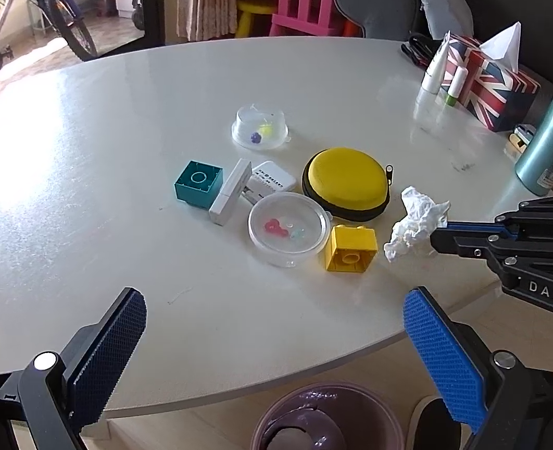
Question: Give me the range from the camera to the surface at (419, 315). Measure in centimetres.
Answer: The depth is 10.0 cm.

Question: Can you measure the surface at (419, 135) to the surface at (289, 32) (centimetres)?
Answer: 108.5 cm or so.

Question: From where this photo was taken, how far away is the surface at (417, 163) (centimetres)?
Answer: Maybe 33.5 cm.

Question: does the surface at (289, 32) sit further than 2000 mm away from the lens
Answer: No

